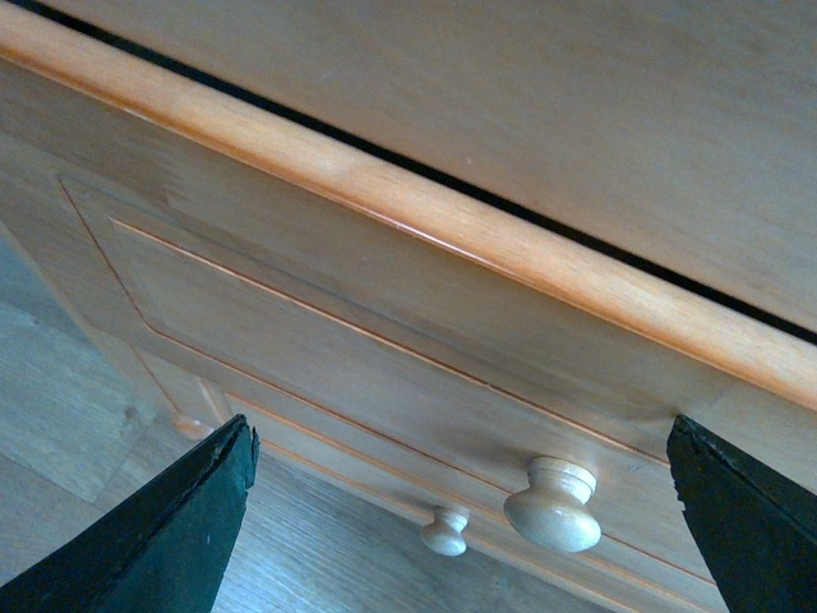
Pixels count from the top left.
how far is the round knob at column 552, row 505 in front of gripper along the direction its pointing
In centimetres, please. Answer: 0.6 centimetres.
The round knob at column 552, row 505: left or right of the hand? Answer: Right.
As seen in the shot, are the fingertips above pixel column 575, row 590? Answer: Yes.
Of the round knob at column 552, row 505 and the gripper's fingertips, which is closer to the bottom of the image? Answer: The round knob at column 552, row 505.
